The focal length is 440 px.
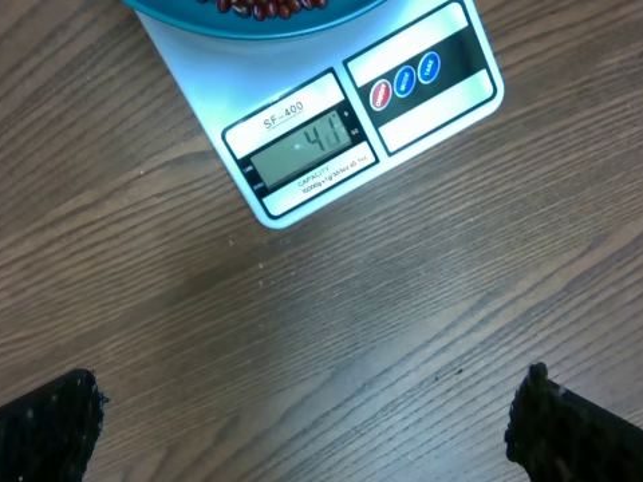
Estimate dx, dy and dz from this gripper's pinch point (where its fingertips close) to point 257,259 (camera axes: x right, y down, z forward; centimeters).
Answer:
(-3.6, -2.3, 16.6)

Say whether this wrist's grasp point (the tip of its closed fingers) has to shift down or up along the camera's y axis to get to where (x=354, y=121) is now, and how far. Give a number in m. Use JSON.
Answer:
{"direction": "up", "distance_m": 0.098}

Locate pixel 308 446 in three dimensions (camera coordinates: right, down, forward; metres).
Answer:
(-0.009, 0.135, 0.285)

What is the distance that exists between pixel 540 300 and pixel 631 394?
94 mm

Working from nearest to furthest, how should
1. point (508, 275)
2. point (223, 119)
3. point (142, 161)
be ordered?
point (223, 119), point (142, 161), point (508, 275)

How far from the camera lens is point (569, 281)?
0.273m

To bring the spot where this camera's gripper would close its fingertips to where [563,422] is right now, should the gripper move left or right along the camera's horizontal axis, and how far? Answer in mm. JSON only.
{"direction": "right", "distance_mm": 46}

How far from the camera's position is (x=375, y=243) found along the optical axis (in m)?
0.263

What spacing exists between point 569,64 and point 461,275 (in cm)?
13.6

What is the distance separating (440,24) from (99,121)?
0.192 m

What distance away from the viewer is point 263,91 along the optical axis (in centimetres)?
22.4

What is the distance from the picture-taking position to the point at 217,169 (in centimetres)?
25.1

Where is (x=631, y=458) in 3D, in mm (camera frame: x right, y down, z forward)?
(45, 32, 64)

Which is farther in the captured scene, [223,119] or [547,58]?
[547,58]

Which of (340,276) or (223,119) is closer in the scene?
(223,119)

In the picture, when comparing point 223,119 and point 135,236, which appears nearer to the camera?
point 223,119

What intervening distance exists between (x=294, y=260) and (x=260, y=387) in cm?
8.6

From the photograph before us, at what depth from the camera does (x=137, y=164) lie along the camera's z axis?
9.77 inches

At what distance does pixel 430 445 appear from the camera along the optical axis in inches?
11.35

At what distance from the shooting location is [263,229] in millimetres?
258

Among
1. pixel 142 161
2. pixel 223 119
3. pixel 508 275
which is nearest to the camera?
pixel 223 119

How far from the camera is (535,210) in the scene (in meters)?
0.264

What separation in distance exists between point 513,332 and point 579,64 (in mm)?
164

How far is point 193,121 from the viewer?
24.6 centimetres

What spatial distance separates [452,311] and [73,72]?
0.262 meters

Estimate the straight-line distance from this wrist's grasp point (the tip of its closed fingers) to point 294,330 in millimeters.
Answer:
177

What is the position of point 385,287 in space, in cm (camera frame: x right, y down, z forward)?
(3.9, 2.8, 26.8)
